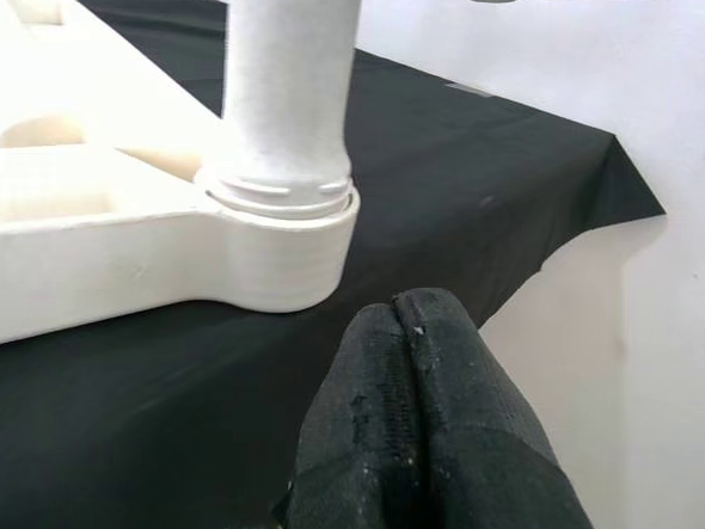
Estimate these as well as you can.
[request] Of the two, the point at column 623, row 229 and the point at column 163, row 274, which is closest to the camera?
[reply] point at column 163, row 274
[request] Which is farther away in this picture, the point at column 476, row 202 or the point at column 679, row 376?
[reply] point at column 679, row 376
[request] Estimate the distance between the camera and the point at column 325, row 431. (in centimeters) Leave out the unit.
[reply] 6.3
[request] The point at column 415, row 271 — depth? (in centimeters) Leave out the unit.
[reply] 25.6
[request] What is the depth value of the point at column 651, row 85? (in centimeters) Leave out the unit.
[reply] 49.9
